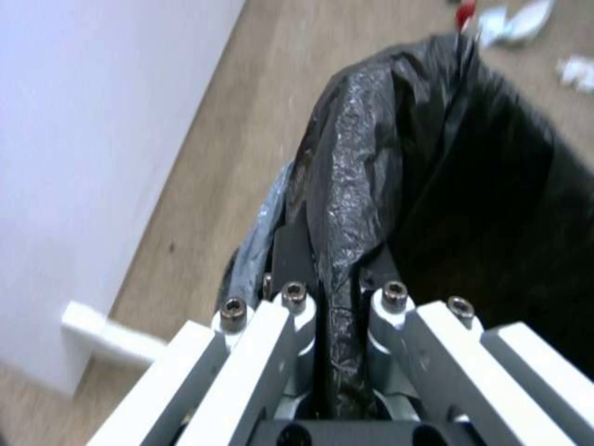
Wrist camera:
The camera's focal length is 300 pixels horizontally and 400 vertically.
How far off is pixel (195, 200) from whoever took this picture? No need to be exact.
26 in

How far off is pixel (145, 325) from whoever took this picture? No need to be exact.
21 in

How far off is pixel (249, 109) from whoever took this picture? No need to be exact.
31 in

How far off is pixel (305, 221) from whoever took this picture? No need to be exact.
5 in

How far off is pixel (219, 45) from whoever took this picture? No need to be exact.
34 in

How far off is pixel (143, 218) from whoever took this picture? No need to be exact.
23 in

